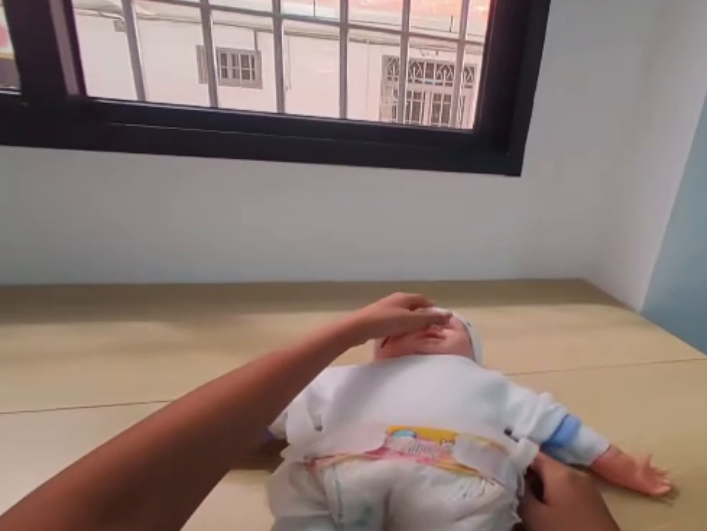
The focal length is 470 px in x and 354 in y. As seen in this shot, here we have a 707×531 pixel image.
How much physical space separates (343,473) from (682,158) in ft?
2.42

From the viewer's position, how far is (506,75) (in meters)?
0.77

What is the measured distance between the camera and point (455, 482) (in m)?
0.30

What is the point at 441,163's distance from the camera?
0.86 m

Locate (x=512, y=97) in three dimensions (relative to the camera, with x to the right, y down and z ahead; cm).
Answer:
(27.7, -40.1, 78.8)

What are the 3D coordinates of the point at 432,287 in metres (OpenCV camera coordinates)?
(0.159, 0.060, 0.953)

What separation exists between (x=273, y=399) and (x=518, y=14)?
2.771ft

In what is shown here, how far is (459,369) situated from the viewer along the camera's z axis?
1.448 feet

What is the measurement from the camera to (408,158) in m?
0.86

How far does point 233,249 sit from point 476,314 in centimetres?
47.5

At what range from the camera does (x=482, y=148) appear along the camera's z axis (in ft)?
2.72

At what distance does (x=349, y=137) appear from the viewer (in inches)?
33.30

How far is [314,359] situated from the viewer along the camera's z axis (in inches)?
14.08

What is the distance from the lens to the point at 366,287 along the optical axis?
98.5cm

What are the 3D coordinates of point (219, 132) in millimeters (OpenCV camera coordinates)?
(-208, -293, 855)

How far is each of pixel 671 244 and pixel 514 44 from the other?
53.5 cm
